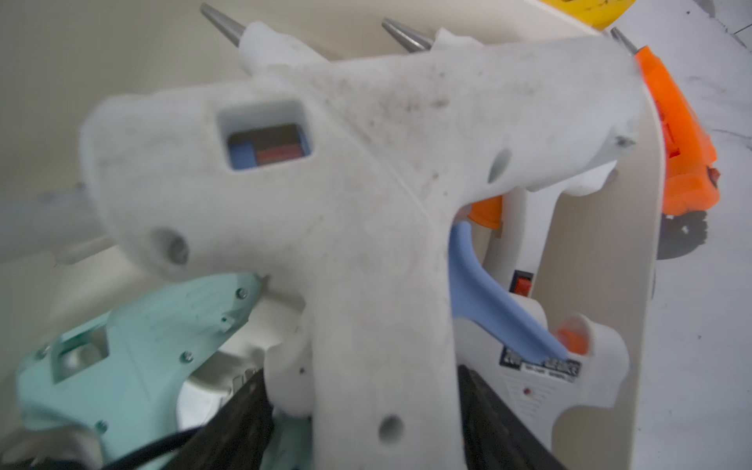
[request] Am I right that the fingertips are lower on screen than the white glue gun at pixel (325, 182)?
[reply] yes
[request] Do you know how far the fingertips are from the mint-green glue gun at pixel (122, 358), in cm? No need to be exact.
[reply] 10
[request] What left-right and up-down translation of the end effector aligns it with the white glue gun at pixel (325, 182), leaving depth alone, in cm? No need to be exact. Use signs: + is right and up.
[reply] -1, +7
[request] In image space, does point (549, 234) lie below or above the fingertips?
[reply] above
